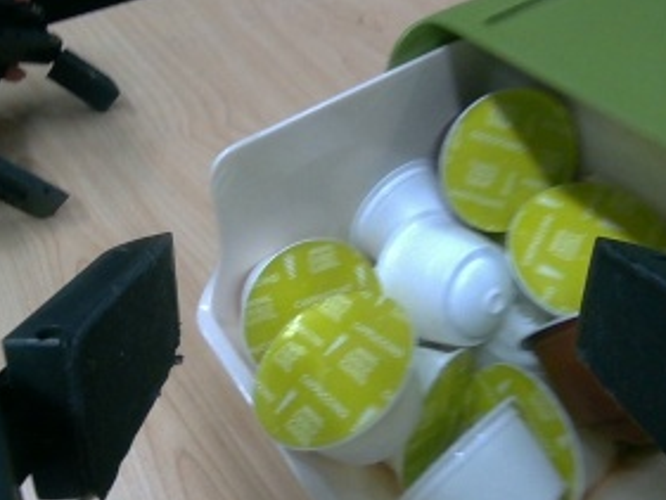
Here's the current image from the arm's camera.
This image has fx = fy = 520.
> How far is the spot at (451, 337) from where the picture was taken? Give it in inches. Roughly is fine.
~7 in.
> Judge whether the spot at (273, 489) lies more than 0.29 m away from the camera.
No.
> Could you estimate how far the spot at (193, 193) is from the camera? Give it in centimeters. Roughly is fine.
~30 cm.
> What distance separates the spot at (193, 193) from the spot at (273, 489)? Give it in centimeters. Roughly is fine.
~17 cm.
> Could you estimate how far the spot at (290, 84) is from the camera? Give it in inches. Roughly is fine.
~15 in.
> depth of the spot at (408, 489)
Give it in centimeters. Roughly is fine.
~15 cm.
